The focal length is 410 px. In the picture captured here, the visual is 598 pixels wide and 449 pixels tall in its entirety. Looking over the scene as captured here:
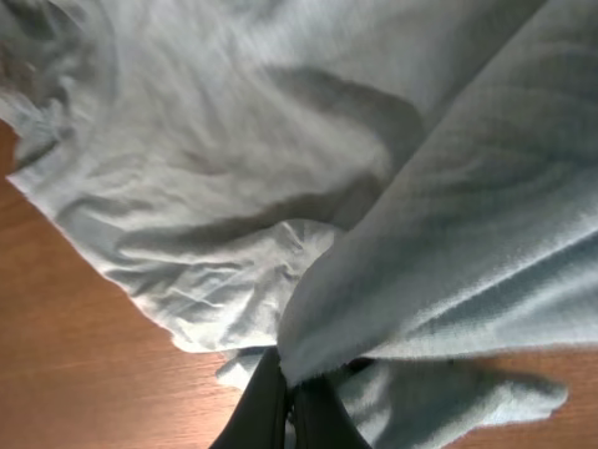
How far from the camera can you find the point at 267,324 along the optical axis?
21.8cm

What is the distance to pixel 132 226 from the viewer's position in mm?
230

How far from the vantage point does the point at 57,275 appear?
0.878ft

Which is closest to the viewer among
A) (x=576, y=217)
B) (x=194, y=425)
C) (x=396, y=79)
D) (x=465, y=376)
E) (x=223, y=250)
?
(x=576, y=217)

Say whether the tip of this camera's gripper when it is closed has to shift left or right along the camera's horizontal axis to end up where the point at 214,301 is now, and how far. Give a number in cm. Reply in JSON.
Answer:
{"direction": "left", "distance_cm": 4.5}

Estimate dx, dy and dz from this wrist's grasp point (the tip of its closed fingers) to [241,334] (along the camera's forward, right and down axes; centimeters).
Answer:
(13.0, -3.1, 2.7)

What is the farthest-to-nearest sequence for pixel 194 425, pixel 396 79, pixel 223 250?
pixel 194 425, pixel 223 250, pixel 396 79

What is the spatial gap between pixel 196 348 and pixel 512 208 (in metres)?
0.181

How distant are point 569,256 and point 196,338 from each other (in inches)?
7.36

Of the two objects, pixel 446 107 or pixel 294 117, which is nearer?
pixel 446 107

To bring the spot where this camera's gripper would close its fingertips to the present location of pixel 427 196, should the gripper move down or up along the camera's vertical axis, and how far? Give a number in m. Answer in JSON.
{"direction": "up", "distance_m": 0.044}

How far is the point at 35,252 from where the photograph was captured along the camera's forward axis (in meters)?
0.267

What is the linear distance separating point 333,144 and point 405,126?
0.102 ft

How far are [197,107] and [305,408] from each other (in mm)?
161

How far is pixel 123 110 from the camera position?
0.207 metres

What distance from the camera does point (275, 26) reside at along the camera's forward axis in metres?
0.168

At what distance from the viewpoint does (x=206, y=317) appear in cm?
22.6

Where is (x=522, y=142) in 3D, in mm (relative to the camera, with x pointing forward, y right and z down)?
(143, 79, -29)

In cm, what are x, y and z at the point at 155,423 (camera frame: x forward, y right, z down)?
(28.5, -10.2, 14.1)

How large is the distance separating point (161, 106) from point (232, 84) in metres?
0.042

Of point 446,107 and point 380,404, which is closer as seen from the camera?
point 446,107

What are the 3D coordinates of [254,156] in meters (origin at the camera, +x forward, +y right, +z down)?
(0.191, -0.021, -0.032)

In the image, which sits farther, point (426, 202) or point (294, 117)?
point (294, 117)

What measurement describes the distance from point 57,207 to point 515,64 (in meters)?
0.247

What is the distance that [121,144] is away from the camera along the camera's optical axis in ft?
0.705

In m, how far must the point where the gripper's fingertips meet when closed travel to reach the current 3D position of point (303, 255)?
0.102

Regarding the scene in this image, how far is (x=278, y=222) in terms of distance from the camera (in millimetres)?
198
